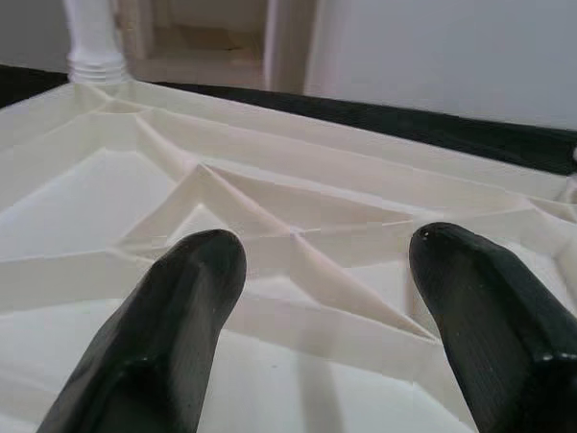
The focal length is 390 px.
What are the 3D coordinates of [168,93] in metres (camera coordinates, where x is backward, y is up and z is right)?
(-0.381, 0.119, -0.116)

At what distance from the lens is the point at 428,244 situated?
0.094 meters

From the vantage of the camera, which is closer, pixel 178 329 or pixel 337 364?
pixel 178 329

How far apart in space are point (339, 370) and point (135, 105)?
0.289 meters

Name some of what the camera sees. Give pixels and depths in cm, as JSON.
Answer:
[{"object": "ribbed underside", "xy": [300, 241], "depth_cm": 22.4}]

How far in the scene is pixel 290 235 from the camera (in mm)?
229

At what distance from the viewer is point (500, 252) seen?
75 millimetres

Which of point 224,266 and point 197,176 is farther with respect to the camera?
point 197,176

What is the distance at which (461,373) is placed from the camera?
0.076m

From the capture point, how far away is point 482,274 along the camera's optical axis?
7.1 centimetres

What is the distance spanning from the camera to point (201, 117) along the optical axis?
377 mm

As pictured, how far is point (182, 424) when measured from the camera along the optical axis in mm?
66

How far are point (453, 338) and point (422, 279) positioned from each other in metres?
0.019

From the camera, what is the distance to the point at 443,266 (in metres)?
0.086

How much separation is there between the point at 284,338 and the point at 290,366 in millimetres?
14

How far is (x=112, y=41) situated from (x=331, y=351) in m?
0.347

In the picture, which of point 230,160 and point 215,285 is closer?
point 215,285

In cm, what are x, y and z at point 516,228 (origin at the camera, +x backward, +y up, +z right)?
(-28.4, -0.9, 16.8)
